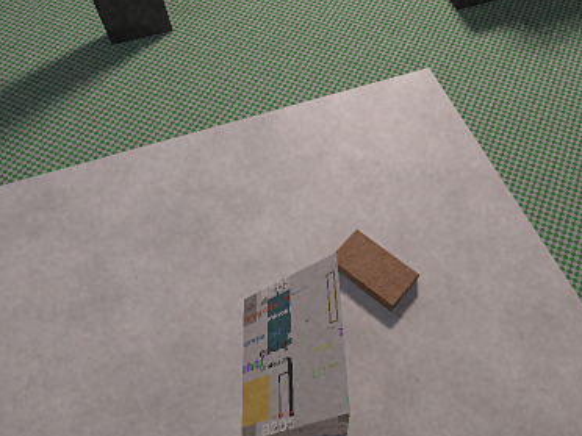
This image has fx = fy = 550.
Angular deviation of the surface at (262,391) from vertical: 45°
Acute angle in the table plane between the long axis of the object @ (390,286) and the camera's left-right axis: 43°
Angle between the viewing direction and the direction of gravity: 31°
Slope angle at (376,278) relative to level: 0°
